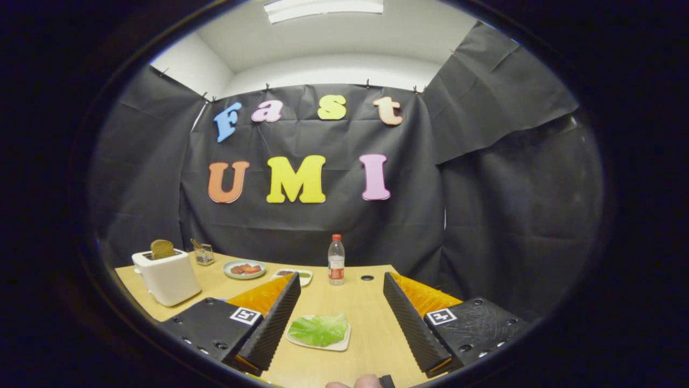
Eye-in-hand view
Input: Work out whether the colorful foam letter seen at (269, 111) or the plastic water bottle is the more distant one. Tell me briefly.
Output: Farther: the colorful foam letter
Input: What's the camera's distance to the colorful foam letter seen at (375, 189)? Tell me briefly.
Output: The depth is 39.5 inches.
